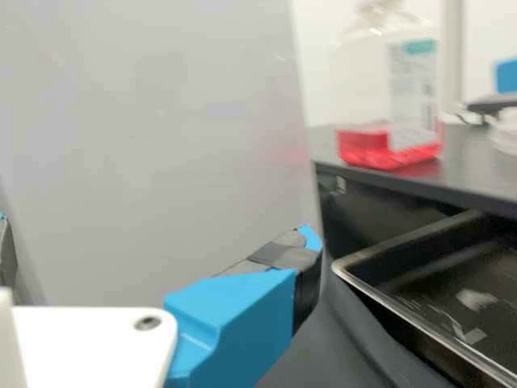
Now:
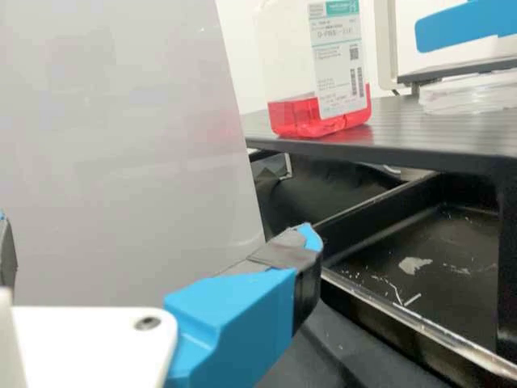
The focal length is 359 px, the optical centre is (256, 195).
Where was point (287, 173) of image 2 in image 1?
[338, 188]
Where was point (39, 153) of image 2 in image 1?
[139, 173]
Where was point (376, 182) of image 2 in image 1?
[436, 208]
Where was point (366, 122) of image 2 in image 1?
[435, 154]
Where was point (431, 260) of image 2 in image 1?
[496, 298]
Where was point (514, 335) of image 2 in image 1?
out of view
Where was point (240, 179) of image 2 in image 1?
[304, 201]
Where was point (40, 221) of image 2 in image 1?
[135, 232]
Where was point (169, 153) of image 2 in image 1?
[243, 176]
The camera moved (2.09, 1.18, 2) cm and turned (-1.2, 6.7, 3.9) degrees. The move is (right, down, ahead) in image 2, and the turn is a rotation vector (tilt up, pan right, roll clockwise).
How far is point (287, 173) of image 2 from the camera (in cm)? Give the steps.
Same point in image 1: (338, 188)
Lens distortion: small
Corrected for the turn = (338, 188) rotated by (1.2, -6.7, -3.9) degrees = (294, 177)
Shift in x = 294 - 287 = 7 px, too small to triangulate
Estimated depth: about 77.5 cm
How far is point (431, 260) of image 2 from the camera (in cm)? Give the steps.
Same point in image 1: (496, 298)
Lens distortion: too large to triangulate
Estimated depth: about 36.8 cm
